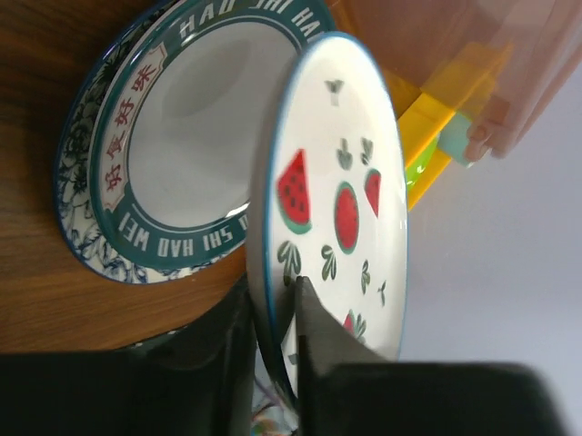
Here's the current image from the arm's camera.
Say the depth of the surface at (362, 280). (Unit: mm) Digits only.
234
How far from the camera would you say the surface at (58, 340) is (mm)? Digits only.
255
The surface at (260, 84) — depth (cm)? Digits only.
23.6
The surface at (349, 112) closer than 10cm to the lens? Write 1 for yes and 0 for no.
0
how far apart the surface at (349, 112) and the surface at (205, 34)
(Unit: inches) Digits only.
3.3
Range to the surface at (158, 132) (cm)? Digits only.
19.4
